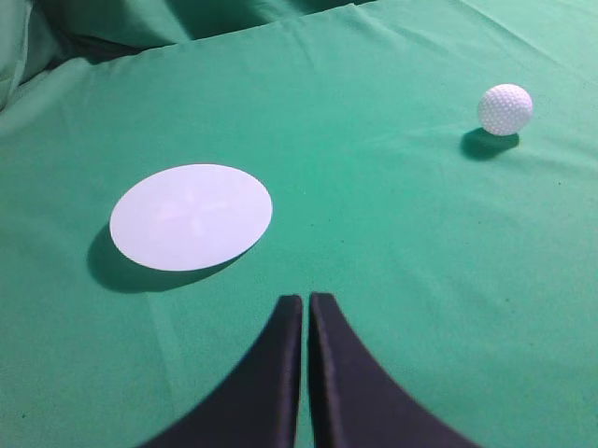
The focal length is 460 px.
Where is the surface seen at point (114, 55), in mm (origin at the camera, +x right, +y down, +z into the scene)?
(-263, -218, 660)

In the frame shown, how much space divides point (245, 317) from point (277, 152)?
0.18 meters

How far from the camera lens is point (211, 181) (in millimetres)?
372

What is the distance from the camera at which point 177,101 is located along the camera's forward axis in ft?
1.70

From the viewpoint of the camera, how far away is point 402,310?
26.2 cm

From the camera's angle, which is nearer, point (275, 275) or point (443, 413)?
point (443, 413)

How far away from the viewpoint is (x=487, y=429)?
0.680ft

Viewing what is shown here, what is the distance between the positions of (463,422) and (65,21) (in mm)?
671

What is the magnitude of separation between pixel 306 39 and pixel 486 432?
51.2 cm

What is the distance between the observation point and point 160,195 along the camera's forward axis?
36.1 centimetres

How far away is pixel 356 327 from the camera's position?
10.14 inches

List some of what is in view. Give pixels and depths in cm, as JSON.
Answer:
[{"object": "golf ball", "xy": [505, 109], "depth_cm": 34.9}, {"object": "flat white plate", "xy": [192, 217], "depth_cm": 34.2}, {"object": "green-clothed table", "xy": [374, 215], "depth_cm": 32.5}]

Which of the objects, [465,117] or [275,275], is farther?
[465,117]

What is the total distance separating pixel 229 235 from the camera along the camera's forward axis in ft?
1.07

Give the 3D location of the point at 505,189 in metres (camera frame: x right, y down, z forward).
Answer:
(0.144, -0.013, 0.324)

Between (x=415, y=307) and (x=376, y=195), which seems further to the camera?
(x=376, y=195)

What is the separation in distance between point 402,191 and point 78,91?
44.9 cm

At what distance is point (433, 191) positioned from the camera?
334mm
